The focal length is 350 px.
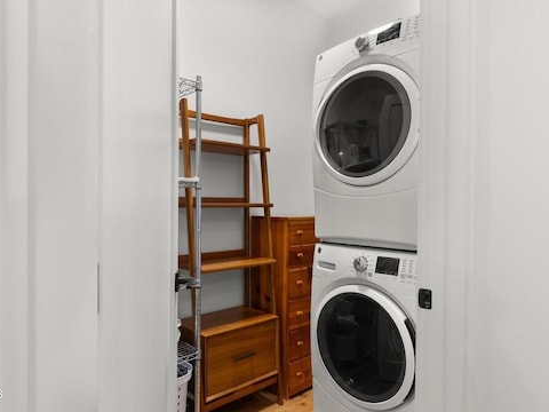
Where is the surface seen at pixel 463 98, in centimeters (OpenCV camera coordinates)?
(46, -26, 82)

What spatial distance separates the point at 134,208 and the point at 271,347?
1745 millimetres

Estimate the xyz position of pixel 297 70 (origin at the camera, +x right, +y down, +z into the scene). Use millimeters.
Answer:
(186, -1046, 2693)

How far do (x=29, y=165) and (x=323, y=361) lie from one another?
61.8 inches

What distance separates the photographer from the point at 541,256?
694 mm

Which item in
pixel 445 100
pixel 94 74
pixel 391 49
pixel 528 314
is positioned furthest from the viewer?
pixel 391 49

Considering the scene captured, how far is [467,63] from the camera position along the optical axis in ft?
2.66

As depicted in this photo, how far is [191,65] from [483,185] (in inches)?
72.9

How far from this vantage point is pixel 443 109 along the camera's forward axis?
86 centimetres

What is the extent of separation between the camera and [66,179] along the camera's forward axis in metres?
0.34

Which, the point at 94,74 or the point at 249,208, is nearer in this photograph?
the point at 94,74

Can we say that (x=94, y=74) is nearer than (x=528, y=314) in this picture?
Yes

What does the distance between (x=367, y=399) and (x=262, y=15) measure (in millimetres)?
2421

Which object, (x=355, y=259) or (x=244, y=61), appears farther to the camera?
(x=244, y=61)

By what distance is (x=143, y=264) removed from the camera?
615mm

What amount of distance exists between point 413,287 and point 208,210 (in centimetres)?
134

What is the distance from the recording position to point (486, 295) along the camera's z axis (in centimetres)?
78

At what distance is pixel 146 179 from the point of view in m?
0.63

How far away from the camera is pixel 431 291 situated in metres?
0.89

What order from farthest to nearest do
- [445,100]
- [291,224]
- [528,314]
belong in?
[291,224]
[445,100]
[528,314]

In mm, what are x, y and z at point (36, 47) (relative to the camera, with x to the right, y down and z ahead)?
(-201, -134, 308)

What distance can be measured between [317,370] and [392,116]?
1208 millimetres

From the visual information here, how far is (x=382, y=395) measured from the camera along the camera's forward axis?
1351 mm
